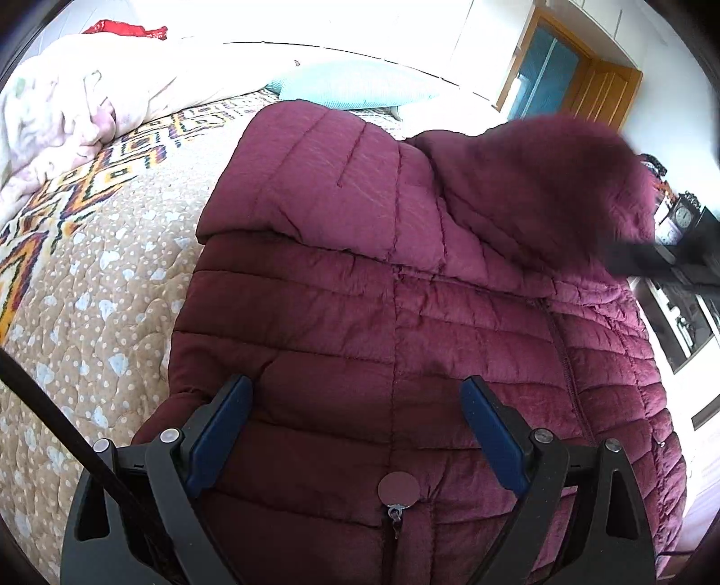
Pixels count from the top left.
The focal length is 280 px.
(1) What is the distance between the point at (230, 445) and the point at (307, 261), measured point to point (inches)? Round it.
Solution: Approx. 4 inches
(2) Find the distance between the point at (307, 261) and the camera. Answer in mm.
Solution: Approx. 145 millimetres
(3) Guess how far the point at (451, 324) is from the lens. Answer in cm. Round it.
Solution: Approx. 15 centimetres
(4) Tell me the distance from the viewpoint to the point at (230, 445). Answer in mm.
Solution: Approx. 80 millimetres
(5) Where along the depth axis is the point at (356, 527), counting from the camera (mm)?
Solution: Approx. 76 millimetres
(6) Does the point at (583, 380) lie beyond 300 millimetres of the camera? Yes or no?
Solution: No
